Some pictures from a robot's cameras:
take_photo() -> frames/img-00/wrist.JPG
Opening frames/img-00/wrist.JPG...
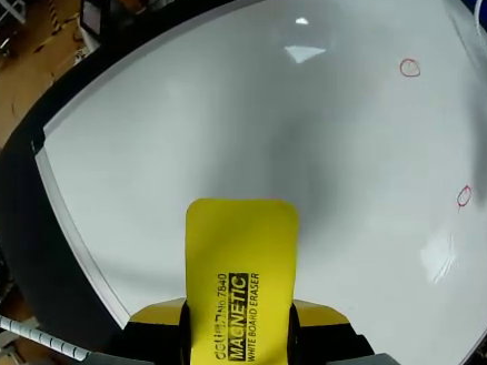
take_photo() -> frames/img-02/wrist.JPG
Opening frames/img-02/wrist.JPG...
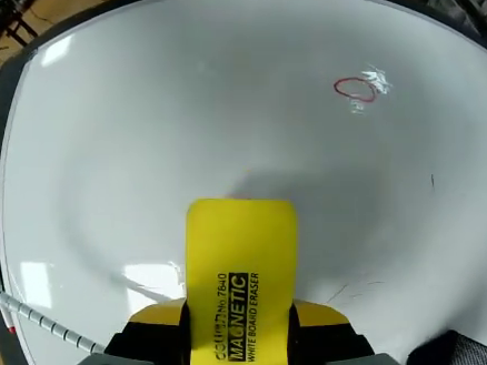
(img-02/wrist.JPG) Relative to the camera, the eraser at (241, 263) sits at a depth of 8.8 cm.
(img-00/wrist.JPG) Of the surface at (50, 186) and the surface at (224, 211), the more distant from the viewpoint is the surface at (50, 186).
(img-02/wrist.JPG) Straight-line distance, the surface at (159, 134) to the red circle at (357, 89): 16.3 cm.
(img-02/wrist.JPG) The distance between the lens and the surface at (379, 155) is 16.0 cm.
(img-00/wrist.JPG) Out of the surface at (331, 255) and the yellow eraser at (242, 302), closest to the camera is the yellow eraser at (242, 302).
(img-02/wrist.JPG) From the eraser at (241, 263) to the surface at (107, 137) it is 15.1 cm.
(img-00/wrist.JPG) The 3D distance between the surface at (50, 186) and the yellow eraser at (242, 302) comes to 21.0 cm.
